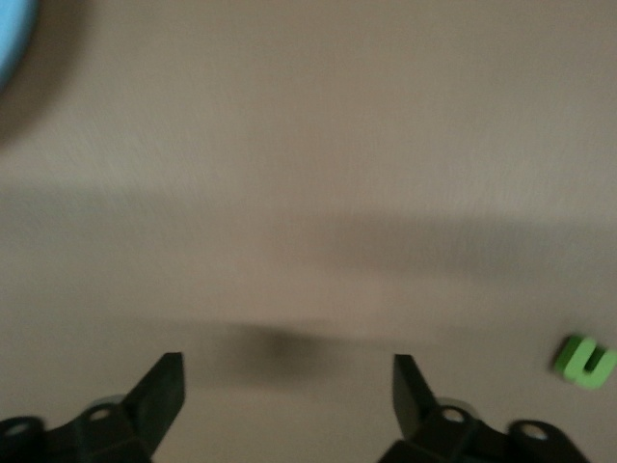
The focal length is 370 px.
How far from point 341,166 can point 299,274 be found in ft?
0.199

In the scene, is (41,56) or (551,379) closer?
(41,56)

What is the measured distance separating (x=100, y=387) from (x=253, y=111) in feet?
0.556

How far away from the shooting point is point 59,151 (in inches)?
7.46

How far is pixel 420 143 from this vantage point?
19.3 centimetres

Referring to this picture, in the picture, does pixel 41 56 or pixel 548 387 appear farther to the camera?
pixel 548 387

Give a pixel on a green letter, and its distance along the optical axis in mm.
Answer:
[585,360], 198 mm

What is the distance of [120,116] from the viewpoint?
18.9 centimetres

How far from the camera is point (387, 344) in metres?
0.203

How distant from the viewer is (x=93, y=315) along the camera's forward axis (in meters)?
0.198

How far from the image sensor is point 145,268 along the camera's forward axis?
0.196 metres

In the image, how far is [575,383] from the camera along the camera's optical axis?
20.7 cm

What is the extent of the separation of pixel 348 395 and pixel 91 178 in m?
0.179

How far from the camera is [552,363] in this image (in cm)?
20.5

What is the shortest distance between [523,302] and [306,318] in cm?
11.9

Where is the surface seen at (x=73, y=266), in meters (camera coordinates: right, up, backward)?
(-0.126, -0.016, -0.196)

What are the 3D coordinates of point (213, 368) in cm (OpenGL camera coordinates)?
(-5.3, -7.2, -20.2)
